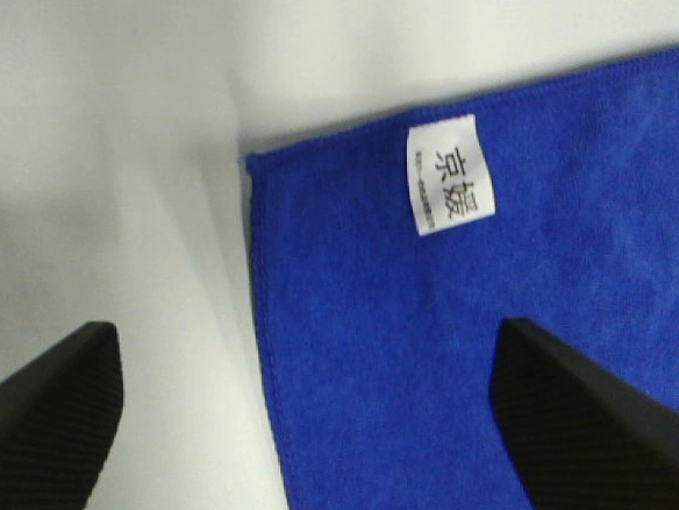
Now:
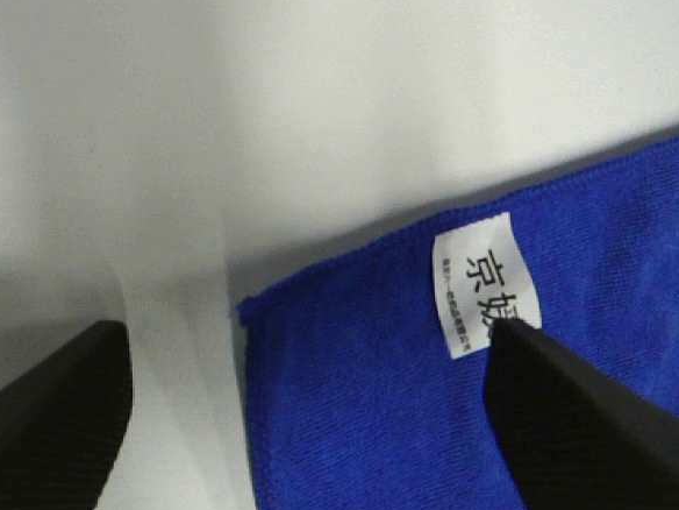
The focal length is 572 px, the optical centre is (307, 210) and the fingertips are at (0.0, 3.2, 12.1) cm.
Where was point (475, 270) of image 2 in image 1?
[442, 163]
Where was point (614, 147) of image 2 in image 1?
[571, 67]
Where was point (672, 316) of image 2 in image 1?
[618, 222]
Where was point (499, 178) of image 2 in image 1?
[468, 85]
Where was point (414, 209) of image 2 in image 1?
[392, 104]
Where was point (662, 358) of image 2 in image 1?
[607, 258]
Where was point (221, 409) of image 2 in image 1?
[229, 252]
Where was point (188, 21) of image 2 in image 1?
out of view
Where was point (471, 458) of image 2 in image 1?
[434, 325]
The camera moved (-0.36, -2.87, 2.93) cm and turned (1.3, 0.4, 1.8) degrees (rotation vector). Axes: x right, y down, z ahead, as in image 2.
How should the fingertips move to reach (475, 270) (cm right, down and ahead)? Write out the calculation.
Same point in image 1: (442, 163)
Lens distortion: small
With the camera's turn undone = (442, 163) rotated by (-1.3, -0.4, -1.8) degrees = (436, 172)
Disparity in y = 172 - 270 = -98 px
Pixels from centre = 172 - 210 = -38 px
Depth = (focal length * move down - pixels from centre * move ahead) / disparity = (572 * (-2.87) - (-38) * 2.93) / (-98) = (-1641.64 - (-111.34)) / (-98) = -1530.3 / (-98) = 15.6 cm
Right of the camera = (x - centre x) * depth / focal length = (475 - 307) * 15.6 / 572 = 4.6 cm
Down from the camera = (y - centre y) * depth / focal length = (270 - 210) * 15.6 / 572 = 1.6 cm
From the fingertips = (right, down, depth) - fingertips = (4.6, 1.6, 15.6) - (0.0, 3.2, 12.1) = (4.6, -1.6, 3.5) cm
If I closed now, would that point be between the fingertips? no
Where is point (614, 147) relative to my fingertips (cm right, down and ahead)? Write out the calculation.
Same point in image 1: (571, 67)
Lens distortion: small
With the camera's turn undone = (571, 67) rotated by (-1.3, -0.4, -1.8) degrees = (560, 73)
Disparity in y = 73 - 147 = -74 px
Pixels from centre = 73 - 210 = -137 px
Depth = (focal length * move down - pixels from centre * move ahead) / disparity = (572 * (-2.87) - (-137) * 2.93) / (-74) = (-1641.64 - (-401.41)) / (-74) = -1240.23 / (-74) = 16.8 cm
Right of the camera = (x - centre x) * depth / focal length = (614 - 307) * 16.8 / 572 = 9.0 cm
Down from the camera = (y - centre y) * depth / focal length = (147 - 210) * 16.8 / 572 = -1.9 cm
From the fingertips = (right, down, depth) - fingertips = (9.0, -1.9, 16.8) - (0.0, 3.2, 12.1) = (9.0, -5.1, 4.7) cm
If I closed now, would that point be between the fingertips? no
